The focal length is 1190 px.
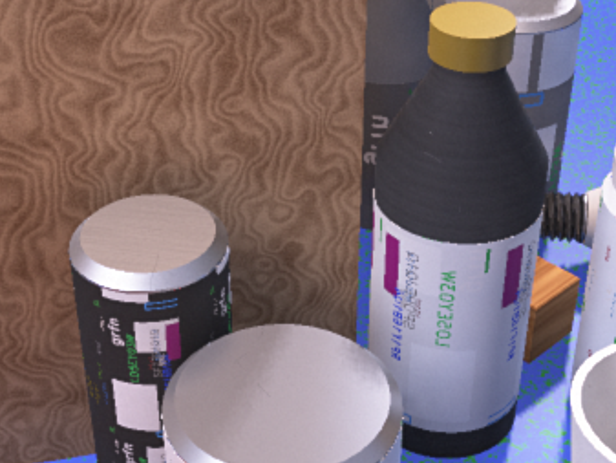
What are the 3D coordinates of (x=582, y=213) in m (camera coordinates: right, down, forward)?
(0.134, -0.009, 0.583)

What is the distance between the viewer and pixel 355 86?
423mm

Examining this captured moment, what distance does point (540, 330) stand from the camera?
0.533 m

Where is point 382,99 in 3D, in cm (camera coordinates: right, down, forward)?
(3.7, -6.4, 57.9)

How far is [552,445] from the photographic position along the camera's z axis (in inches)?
19.69

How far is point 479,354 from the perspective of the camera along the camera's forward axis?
462 millimetres

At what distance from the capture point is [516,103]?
425 mm

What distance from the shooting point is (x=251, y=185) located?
0.437 m

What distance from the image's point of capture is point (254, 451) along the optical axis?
346mm

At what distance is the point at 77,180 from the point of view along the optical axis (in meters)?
0.418

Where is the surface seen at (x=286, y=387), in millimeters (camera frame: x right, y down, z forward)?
(-7, 48, 368)

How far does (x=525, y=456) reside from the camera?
0.495 metres
